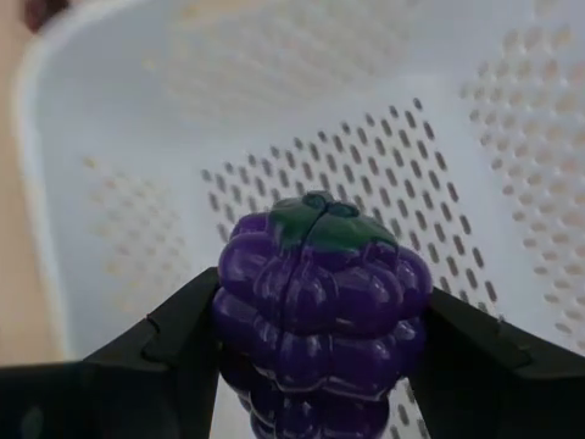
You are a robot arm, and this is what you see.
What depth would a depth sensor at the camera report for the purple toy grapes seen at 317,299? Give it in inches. 2.9 inches
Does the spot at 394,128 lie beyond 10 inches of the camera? No
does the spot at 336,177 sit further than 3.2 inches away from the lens Yes
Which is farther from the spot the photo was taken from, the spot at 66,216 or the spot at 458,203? The spot at 458,203
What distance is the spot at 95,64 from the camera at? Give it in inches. 4.3 inches
